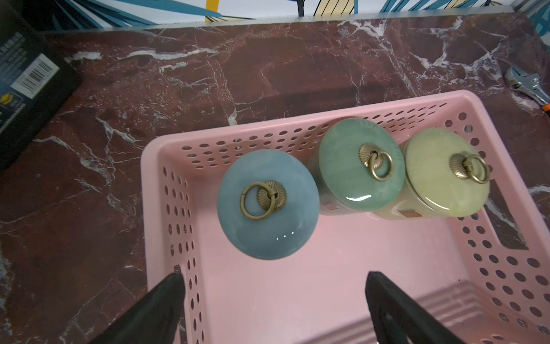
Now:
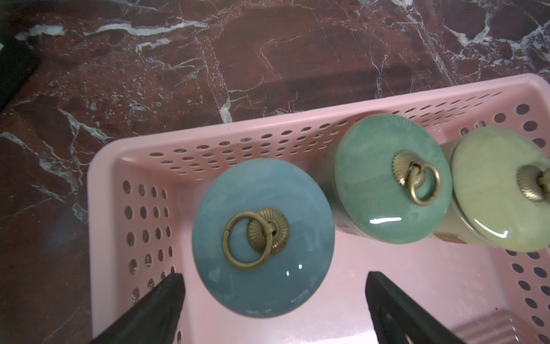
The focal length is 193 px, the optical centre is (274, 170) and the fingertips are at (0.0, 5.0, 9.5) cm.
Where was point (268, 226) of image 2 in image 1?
[272, 190]
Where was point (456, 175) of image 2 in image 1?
[409, 162]
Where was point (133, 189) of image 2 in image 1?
[168, 174]
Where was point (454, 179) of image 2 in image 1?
[407, 165]
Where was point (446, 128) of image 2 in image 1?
[412, 133]
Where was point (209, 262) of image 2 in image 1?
[230, 217]
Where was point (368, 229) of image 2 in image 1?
[343, 199]
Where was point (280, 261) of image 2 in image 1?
[280, 216]
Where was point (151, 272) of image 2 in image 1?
[180, 239]
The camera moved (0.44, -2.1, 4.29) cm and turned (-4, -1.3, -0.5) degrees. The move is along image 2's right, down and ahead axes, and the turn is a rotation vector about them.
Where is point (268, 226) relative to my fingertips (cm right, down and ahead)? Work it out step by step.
Same point in image 1: (272, 190)
Lens distortion: small
Without the rotation = (272, 190) rotated by (4, 1.3, 0.5) degrees = (276, 176)
Disparity in y = 176 - 226 = -50 px
Pixels from centre = 176 - 170 = 6 px
Depth = (focal length * move down - pixels from centre * move ahead) / disparity = (193 * (-2.1) - 6 * 4.29) / (-50) = (-405.3 - 25.74) / (-50) = -431.04 / (-50) = 8.6 cm
Right of the camera ≈ -0.3 cm
Down from the camera ≈ 2.3 cm
From the fingertips = (right, down, depth) - fingertips = (-0.3, 2.3, 8.6) - (0.0, 5.0, 9.5) = (-0.3, -2.7, -0.9) cm
Between the fingers? no
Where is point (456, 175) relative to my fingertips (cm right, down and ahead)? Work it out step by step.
Same point in image 1: (409, 162)
Lens distortion: small
Without the rotation = (409, 162) rotated by (4, 1.3, 0.5) degrees = (416, 149)
Disparity in x = 416 - 456 = -40 px
Pixels from centre = 416 - 274 = 142 px
Depth = (focal length * move right - pixels from centre * move ahead) / disparity = (193 * 0.44 - 142 * 4.29) / (-40) = (84.92 - 609.18) / (-40) = -524.26 / (-40) = 13.1 cm
Right of the camera = (x - centre x) * depth / focal length = (456 - 274) * 13.1 / 193 = 12.4 cm
Down from the camera = (y - centre y) * depth / focal length = (175 - 170) * 13.1 / 193 = 0.3 cm
From the fingertips = (right, down, depth) - fingertips = (12.4, 0.3, 13.1) - (0.0, 5.0, 9.5) = (12.4, -4.7, 3.6) cm
Between the fingers? no
